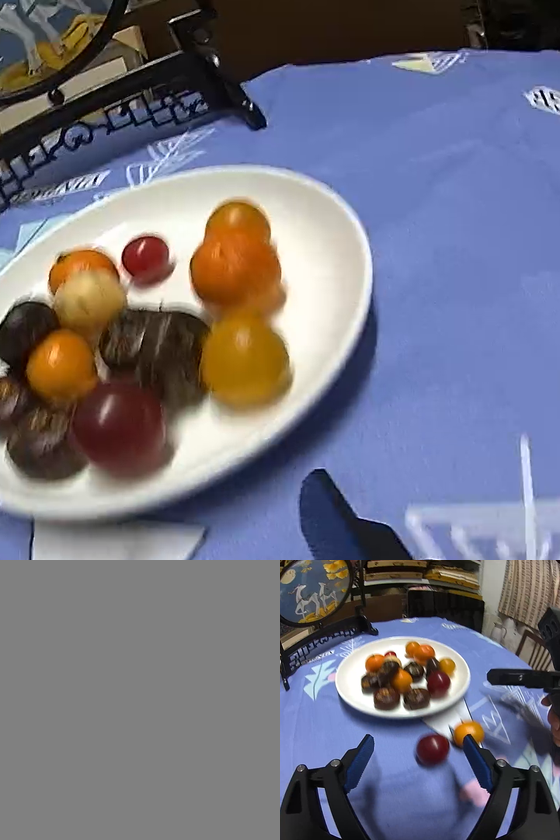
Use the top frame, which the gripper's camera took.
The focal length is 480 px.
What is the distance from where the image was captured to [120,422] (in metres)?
0.17

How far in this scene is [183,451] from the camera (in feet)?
0.62

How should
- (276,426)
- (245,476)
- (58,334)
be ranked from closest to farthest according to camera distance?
1. (276,426)
2. (245,476)
3. (58,334)

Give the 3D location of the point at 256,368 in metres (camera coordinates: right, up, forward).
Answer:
(-0.009, -0.035, 0.188)

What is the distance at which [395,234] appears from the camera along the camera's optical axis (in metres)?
0.29

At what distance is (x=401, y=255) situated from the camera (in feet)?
0.89

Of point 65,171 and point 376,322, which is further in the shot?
point 65,171

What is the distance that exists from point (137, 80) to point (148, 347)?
407mm

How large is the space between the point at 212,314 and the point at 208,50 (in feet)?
1.24

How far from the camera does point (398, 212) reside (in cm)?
30.6

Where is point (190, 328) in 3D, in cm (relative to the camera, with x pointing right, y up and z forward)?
(-3.8, -2.1, 20.0)

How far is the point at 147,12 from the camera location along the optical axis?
1.11m

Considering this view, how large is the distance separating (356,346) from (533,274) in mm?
109

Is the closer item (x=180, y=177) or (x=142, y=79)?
(x=180, y=177)

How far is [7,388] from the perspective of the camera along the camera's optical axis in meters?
0.21

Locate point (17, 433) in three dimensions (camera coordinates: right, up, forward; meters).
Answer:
(-0.118, -0.069, 0.185)

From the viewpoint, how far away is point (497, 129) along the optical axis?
36.1 cm

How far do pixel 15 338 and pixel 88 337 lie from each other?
4.0cm

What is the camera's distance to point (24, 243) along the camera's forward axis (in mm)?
422

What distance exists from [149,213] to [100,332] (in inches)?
5.00

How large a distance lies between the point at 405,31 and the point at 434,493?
1.12m

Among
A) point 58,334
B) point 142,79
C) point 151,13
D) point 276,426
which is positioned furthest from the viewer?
point 151,13

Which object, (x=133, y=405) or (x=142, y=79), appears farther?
(x=142, y=79)
